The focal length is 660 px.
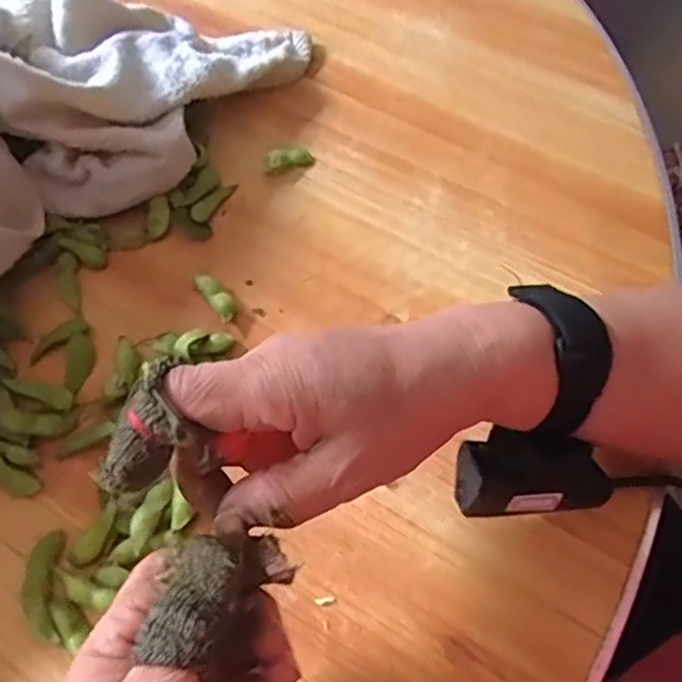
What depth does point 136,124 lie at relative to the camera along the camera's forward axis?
41.7cm

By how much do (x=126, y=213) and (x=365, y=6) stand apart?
0.27m

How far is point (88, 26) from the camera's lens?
454 millimetres

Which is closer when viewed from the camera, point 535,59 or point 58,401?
point 58,401

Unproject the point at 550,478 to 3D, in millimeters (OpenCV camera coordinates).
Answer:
(97, 63, 300)

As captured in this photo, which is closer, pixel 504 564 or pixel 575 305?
pixel 575 305

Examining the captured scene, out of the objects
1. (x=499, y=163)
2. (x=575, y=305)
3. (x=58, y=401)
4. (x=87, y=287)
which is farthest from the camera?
(x=499, y=163)

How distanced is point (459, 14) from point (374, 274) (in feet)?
0.90

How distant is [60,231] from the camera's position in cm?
41.6

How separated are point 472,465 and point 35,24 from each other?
1.307ft

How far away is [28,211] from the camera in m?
0.40

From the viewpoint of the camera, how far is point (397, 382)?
0.773ft

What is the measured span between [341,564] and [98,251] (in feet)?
0.79

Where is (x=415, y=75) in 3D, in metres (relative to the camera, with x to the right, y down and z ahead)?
(0.058, -0.203, 0.509)

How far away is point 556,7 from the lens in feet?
1.78

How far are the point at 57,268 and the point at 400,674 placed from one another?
0.989 ft

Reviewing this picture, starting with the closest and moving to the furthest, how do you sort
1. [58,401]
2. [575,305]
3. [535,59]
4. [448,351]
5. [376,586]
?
[448,351] < [575,305] < [376,586] < [58,401] < [535,59]

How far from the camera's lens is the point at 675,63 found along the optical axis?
3.641 ft

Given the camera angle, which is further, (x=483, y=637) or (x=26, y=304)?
(x=26, y=304)

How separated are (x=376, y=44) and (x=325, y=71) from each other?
0.161 feet

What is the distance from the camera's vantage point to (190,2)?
54.9 cm

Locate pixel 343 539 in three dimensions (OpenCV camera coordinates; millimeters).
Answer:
(2, 100, 332)

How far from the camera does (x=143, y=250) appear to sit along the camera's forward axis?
0.42 metres
